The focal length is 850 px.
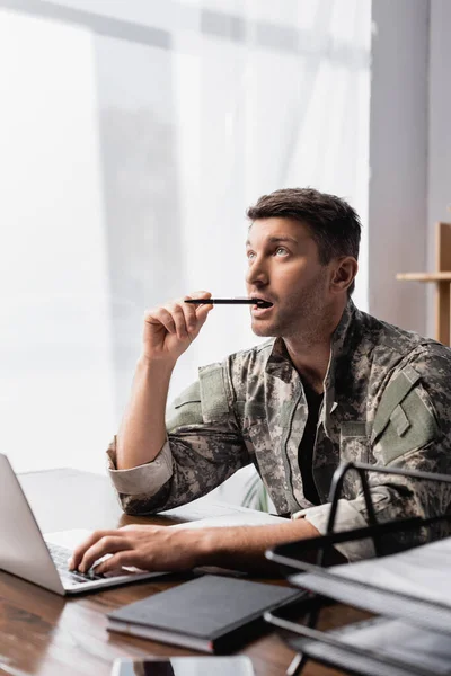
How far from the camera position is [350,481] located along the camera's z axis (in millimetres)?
1508

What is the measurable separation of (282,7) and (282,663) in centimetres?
291

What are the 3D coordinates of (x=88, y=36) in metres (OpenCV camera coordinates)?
(-0.45, -0.99, 2.78)

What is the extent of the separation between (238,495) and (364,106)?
5.47ft

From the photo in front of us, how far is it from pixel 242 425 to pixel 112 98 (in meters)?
1.57

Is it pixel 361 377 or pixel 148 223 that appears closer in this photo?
pixel 361 377

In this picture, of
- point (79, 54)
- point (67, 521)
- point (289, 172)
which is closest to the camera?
point (67, 521)

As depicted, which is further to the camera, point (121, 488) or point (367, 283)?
point (367, 283)

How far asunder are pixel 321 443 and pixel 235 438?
0.69 ft

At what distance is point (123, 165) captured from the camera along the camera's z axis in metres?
2.90

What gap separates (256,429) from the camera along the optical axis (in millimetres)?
1687

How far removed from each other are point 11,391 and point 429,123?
7.27 ft

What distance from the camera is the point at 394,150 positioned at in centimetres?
365

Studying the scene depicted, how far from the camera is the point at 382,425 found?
138 centimetres

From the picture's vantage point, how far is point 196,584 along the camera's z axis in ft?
3.24

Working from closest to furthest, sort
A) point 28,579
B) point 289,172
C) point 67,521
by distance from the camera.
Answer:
point 28,579 < point 67,521 < point 289,172

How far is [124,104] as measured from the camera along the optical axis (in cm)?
288

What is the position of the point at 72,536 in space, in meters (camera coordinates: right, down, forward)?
(-0.23, 0.30, 1.30)

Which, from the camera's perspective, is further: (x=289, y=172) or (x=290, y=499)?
(x=289, y=172)

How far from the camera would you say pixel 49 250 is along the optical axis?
274 cm

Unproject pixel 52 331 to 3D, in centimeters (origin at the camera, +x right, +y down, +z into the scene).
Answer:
(-57, -2, 278)

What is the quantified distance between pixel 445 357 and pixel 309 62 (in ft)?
7.05

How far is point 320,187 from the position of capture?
3.38m
